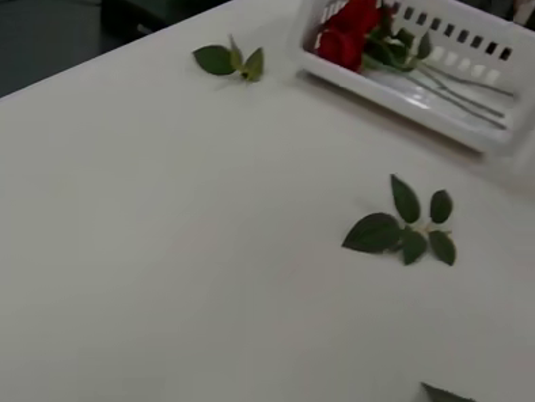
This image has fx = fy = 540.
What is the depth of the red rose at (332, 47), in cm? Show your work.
Physical size ≈ 6.6 cm
Edge pixels: (317, 44), (361, 53)
Apparent size = √((361 − 317)² + (53 − 44)²) = 45 px
Depth = focal length × physical size / apparent size = 540 × 6.6 / 45 = 79.2 cm
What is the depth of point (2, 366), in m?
0.384
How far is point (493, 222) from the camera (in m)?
0.641
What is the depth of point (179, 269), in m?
0.486
